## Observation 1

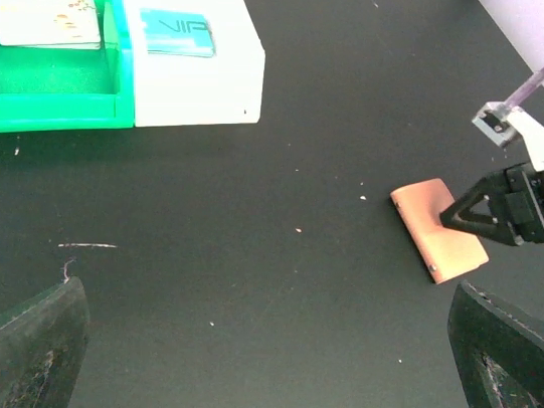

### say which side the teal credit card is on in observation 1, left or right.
Left

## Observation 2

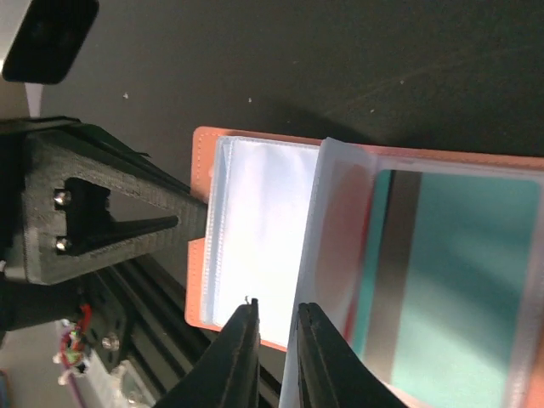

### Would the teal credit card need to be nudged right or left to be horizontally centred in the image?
Left

